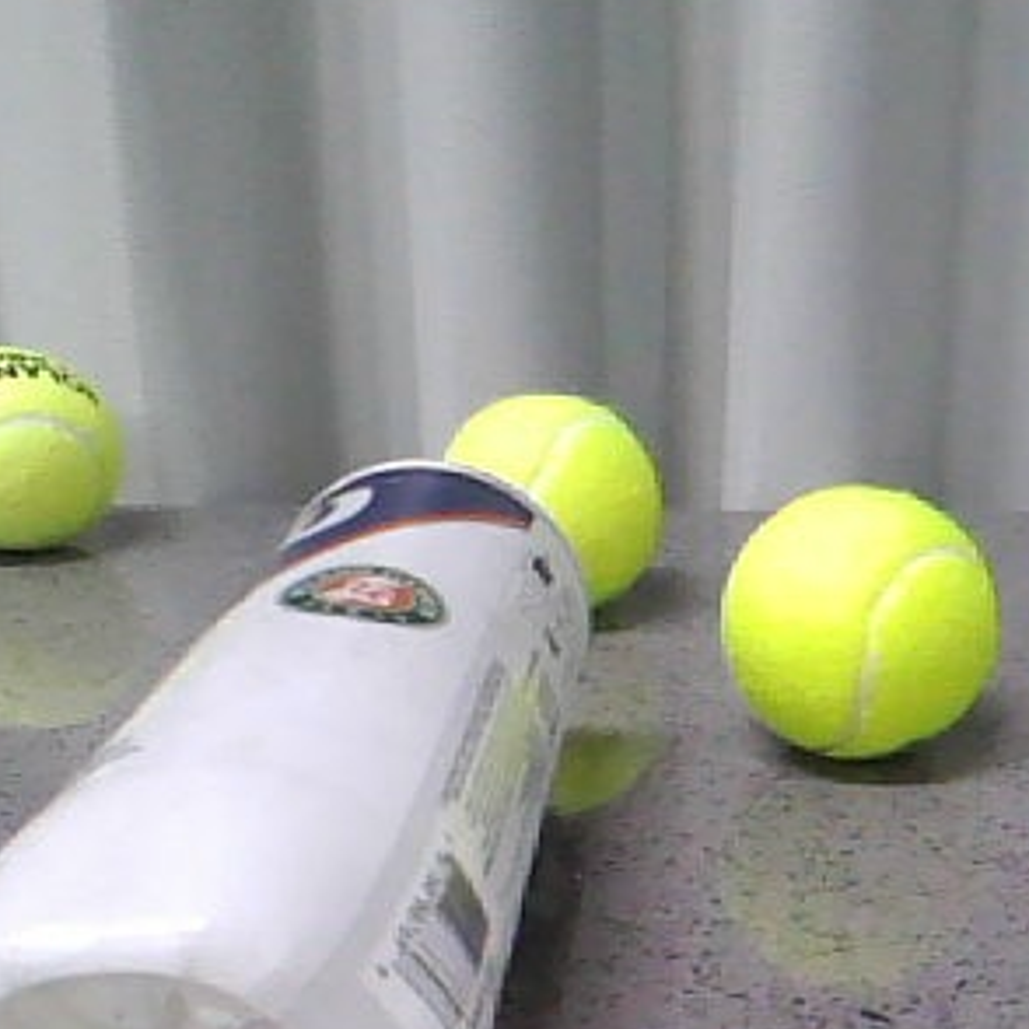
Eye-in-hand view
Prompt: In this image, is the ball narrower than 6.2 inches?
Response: Yes.

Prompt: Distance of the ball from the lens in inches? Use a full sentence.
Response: As far as I can tell, the ball is 15.4 inches from the camera.

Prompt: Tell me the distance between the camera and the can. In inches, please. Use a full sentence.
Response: Along the camera's viewing axis, the can is 8.6 inches out.

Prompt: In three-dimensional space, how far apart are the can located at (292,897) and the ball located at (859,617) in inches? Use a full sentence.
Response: The straight-line distance between the can and the ball is 7.9 inches.

